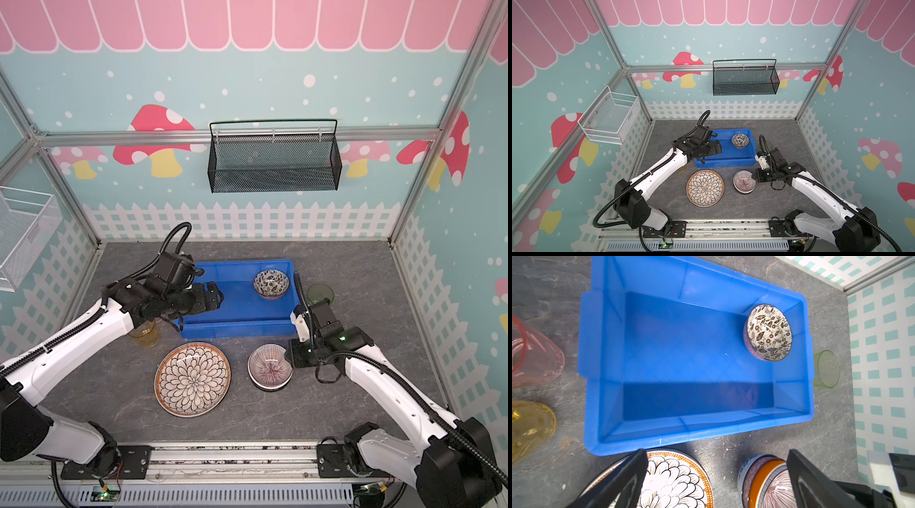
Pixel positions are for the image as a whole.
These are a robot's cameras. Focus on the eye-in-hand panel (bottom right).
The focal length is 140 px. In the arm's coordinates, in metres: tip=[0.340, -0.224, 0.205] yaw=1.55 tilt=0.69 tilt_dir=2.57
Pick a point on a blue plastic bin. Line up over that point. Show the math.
Blue plastic bin: pixel (603, 343)
Going straight down, the gripper lands at: (679, 421)
Gap right in the image ~ -0.093 m
Gap up in the image ~ 0.095 m
Image right, in the arm's axes = (cos(yaw), sin(yaw)) = (cos(1.55), sin(1.55)) = (0.021, 1.000)
Image up, in the arm's axes = (-sin(yaw), cos(yaw)) = (-1.000, 0.021)
Move = gap right * image right + gap up * image up = -0.093 * (0.021, 1.000) + 0.095 * (-1.000, 0.021) = (-0.097, -0.091) m
New position = tip + move = (0.340, -0.224) + (-0.097, -0.091) = (0.243, -0.315) m
Distance to move = sqrt((-0.097)**2 + (-0.091)**2) = 0.133 m
Already lined up (within 0.02 m)? 0.133 >= 0.02, so no
